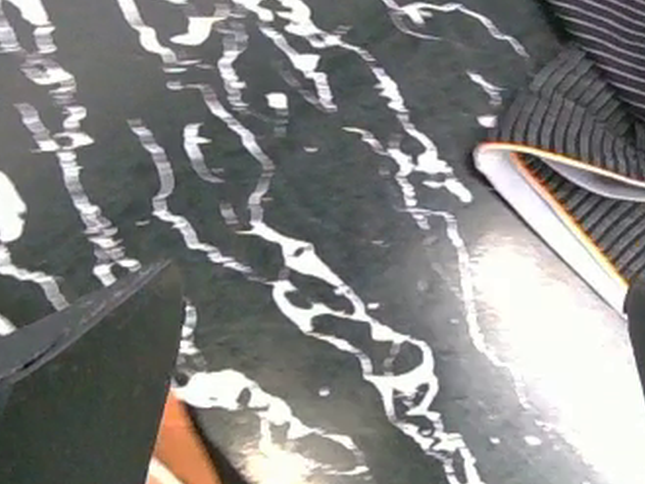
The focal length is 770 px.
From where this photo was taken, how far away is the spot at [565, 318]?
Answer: Around 0.307 metres
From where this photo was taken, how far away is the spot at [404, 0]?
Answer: Around 0.329 metres
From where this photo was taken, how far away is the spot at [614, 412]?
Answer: Around 0.301 metres
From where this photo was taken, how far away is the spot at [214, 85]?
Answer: Around 0.332 metres
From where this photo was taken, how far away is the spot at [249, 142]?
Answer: Around 0.327 metres
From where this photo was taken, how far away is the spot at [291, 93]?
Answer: Around 0.329 metres
